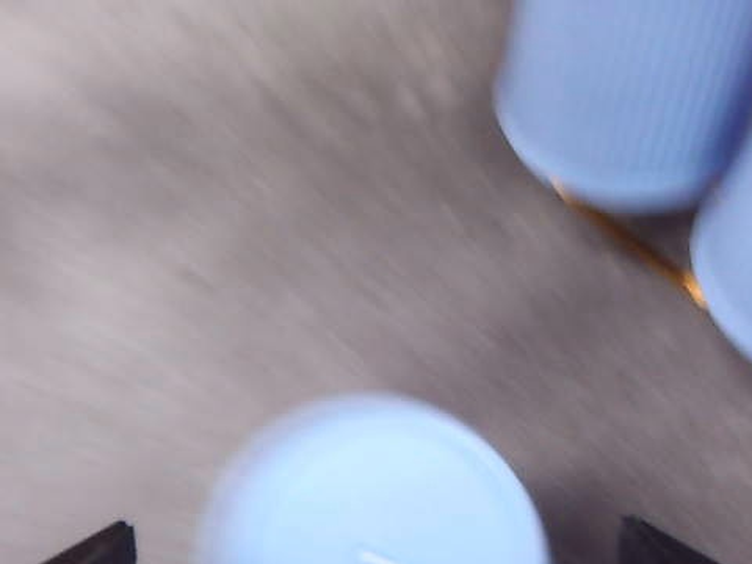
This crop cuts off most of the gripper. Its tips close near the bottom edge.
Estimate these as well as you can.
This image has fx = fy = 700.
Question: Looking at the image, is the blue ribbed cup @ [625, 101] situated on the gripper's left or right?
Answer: Right.

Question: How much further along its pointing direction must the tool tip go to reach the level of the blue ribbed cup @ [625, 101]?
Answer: Approximately 0.108 meters.

